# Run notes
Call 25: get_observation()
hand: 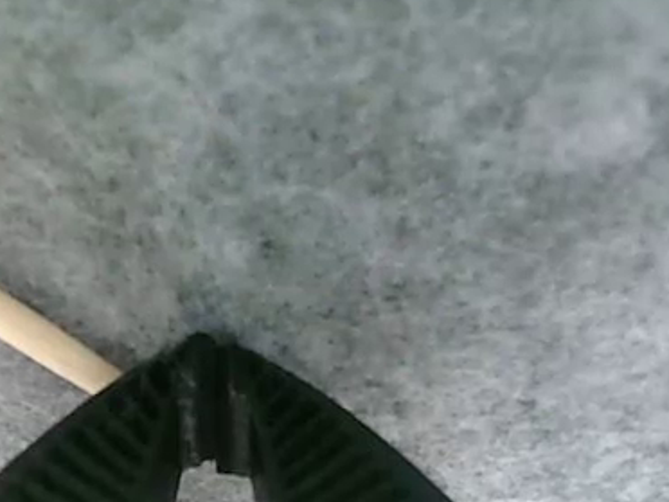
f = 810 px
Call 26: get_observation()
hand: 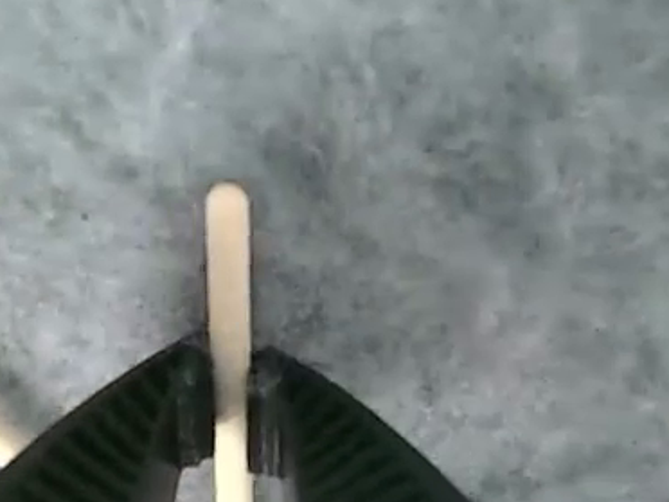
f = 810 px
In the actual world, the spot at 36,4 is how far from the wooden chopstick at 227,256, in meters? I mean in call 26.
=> Around 0.039 meters, point to point.
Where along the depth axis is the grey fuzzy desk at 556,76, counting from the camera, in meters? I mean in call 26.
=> Roughly 0.100 meters.
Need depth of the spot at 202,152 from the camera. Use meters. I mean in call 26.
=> Roughly 0.102 meters.
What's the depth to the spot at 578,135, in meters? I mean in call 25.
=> Looks like 0.089 meters.
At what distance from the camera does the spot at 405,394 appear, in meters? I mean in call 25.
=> It's roughly 0.117 meters from the lens.
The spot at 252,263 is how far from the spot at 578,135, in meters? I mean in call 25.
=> Straight line: 0.042 meters.
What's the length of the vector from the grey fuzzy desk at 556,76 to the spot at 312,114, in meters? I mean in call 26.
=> That's roughly 0.030 meters.
